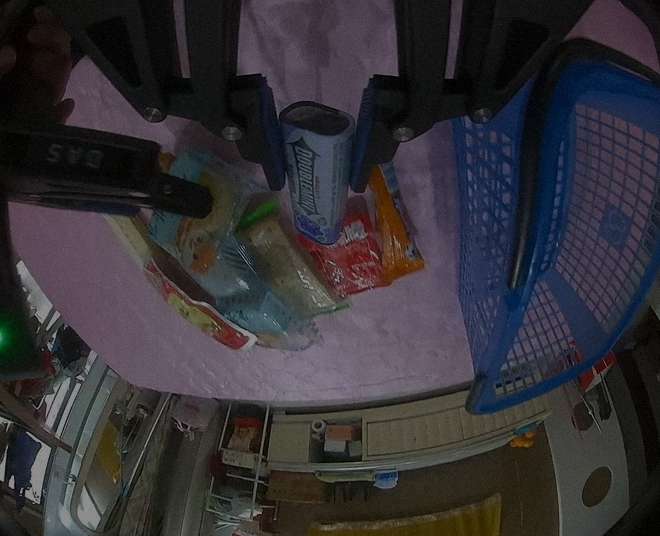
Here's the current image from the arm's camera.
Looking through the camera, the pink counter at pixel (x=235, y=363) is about 36.7 centimeters away.
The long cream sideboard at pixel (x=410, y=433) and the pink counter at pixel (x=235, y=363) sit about 128.8 centimeters from each other.
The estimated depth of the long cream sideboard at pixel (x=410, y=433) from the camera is 121.8 centimeters.
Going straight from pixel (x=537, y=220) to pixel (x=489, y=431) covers 155.7 centimeters.
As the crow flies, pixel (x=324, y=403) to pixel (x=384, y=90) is 160.5 centimeters.
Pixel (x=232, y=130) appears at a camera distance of 7.0 centimeters.
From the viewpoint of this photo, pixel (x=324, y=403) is 142.7 centimeters away.
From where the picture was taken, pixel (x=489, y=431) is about 105.1 centimeters away.
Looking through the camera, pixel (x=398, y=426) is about 127.6 centimeters away.
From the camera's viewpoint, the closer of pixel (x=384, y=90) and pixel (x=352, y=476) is pixel (x=384, y=90).
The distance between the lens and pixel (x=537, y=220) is 6.6 centimeters.
